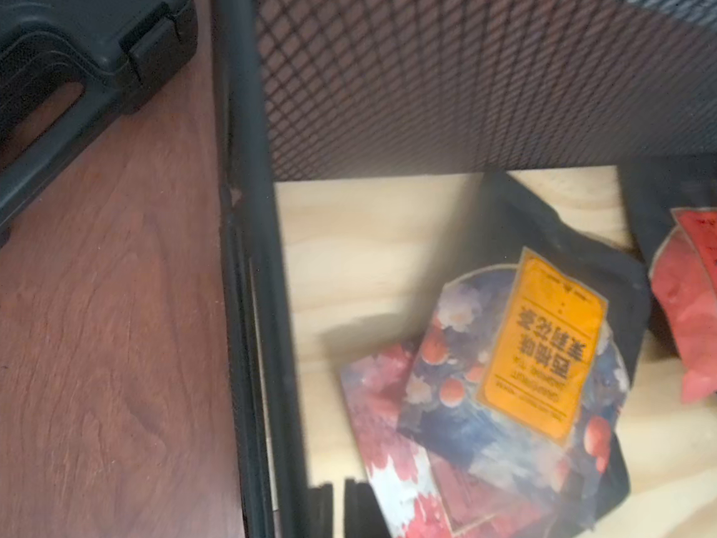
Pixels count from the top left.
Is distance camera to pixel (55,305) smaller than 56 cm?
Yes.
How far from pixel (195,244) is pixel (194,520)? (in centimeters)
Roughly 17 cm.
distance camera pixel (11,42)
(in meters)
Roughly 0.21 m.
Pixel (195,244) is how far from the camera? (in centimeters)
Roughly 28 cm.
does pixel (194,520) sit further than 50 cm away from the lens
No.
